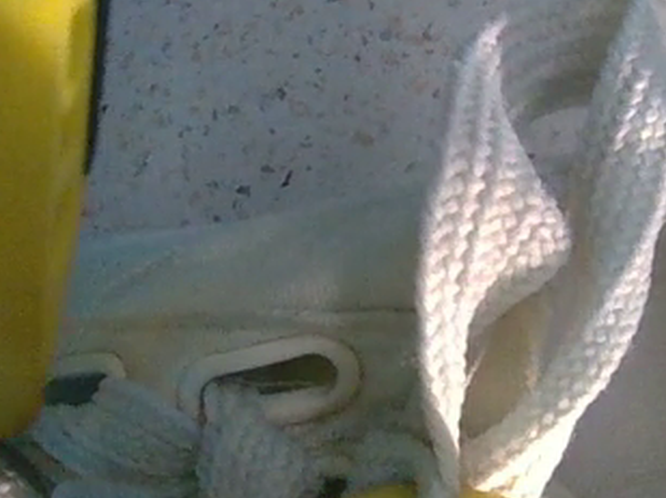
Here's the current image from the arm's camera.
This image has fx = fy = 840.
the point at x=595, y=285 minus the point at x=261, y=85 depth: -0.11 m
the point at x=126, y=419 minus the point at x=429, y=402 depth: 0.03 m
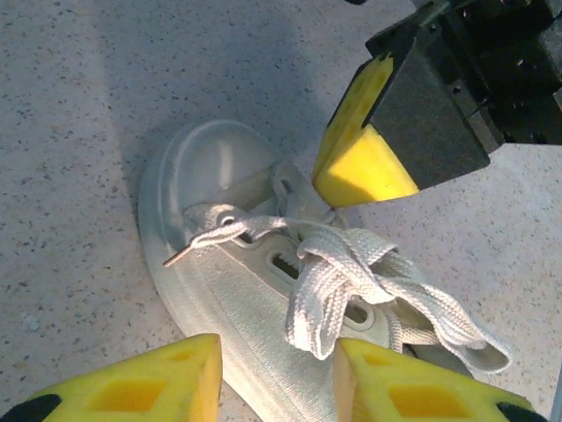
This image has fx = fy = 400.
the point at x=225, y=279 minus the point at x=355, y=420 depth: 0.12 m
